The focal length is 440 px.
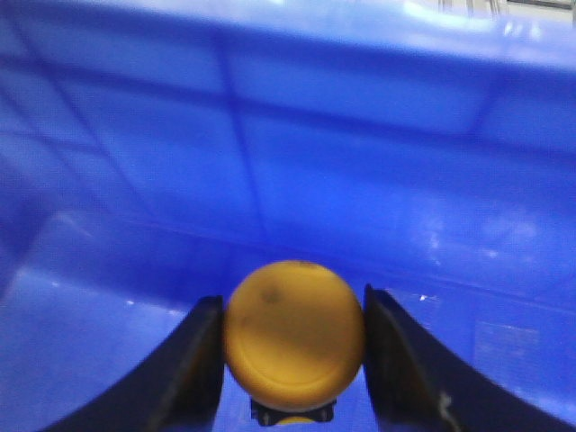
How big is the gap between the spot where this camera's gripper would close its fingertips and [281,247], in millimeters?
111

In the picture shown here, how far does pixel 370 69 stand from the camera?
107 mm

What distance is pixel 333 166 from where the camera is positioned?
148 mm

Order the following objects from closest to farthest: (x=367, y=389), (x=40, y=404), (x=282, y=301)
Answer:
(x=367, y=389), (x=282, y=301), (x=40, y=404)

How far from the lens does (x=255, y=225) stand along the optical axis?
0.210m

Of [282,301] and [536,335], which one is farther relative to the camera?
[536,335]

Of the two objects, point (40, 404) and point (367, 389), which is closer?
point (367, 389)

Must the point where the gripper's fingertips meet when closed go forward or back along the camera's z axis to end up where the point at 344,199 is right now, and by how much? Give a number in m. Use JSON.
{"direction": "forward", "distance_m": 0.048}

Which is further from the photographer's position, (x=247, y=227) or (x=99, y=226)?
(x=99, y=226)

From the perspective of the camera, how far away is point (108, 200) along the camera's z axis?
223 mm

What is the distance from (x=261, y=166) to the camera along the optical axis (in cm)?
15.9

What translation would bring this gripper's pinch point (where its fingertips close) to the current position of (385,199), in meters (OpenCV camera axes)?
(0.033, -0.034, 0.041)

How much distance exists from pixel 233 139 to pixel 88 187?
10.4cm

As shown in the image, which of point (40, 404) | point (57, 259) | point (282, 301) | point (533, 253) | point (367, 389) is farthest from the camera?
point (57, 259)

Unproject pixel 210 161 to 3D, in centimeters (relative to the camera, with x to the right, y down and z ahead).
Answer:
(-3.1, -1.7, 16.5)

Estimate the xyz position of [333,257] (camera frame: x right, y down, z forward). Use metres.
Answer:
(0.021, 0.026, 0.222)

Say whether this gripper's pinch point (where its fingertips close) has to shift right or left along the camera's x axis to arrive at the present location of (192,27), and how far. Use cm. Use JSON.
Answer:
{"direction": "left", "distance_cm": 2.5}

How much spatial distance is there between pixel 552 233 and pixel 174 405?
0.137 metres

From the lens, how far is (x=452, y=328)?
8.50 inches

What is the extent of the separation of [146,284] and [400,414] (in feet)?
0.629

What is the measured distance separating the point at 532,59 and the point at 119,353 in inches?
8.22

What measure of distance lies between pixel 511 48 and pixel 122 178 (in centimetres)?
16.0

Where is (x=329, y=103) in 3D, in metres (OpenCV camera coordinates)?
(0.010, -0.028, 0.121)

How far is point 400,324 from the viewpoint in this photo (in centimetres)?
9.2

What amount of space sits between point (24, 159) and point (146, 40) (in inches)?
4.85

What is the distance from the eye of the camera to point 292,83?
11.7cm

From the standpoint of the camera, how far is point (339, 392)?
0.096 meters
